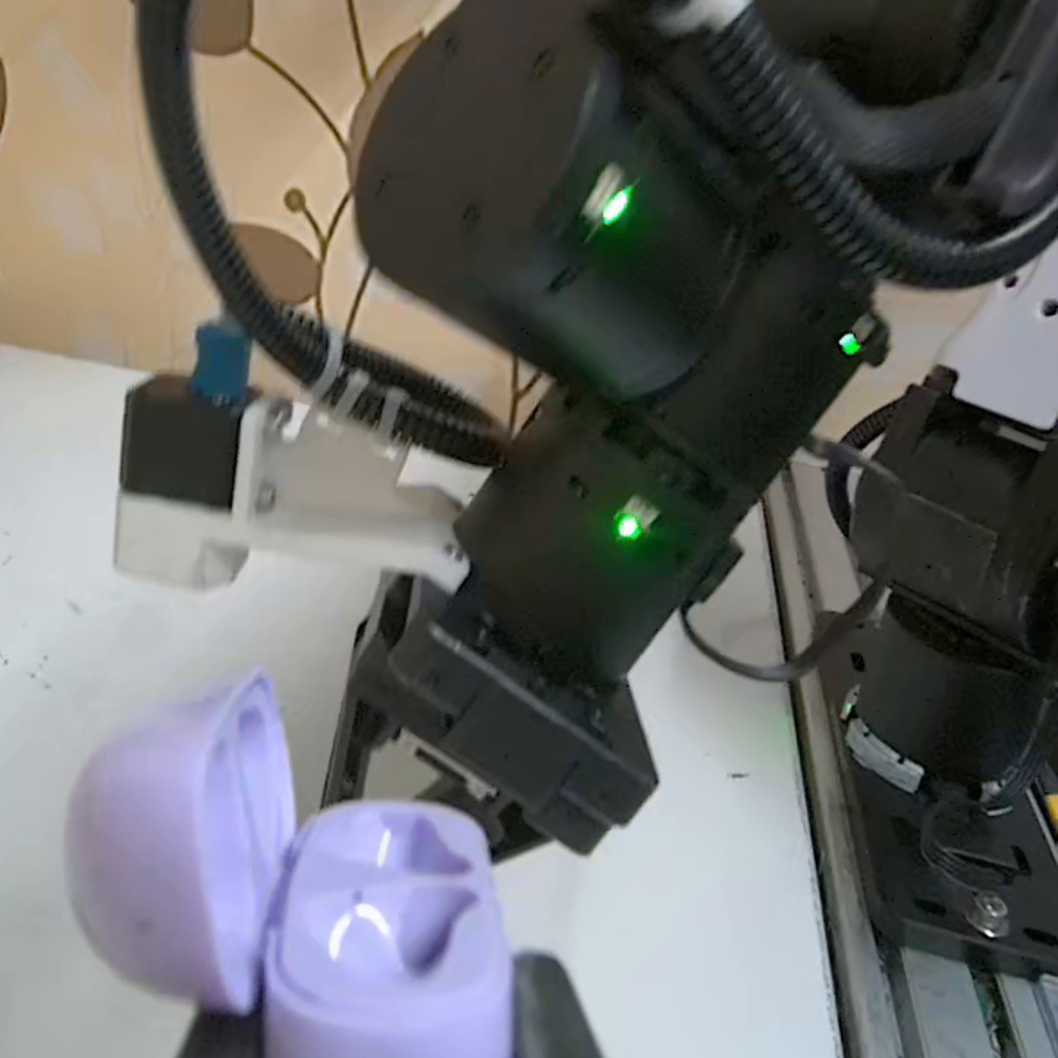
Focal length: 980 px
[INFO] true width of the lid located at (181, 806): 1.9 cm
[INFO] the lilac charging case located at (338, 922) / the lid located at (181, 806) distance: 1.6 cm
